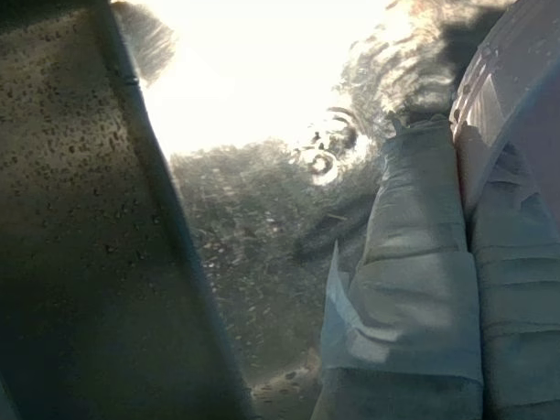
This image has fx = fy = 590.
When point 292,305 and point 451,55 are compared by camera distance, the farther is point 292,305.
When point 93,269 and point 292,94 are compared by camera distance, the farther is point 292,94.
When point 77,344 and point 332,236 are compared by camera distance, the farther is point 332,236.
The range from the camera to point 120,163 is 15.6 inches.
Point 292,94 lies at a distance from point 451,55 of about 4.6 inches.
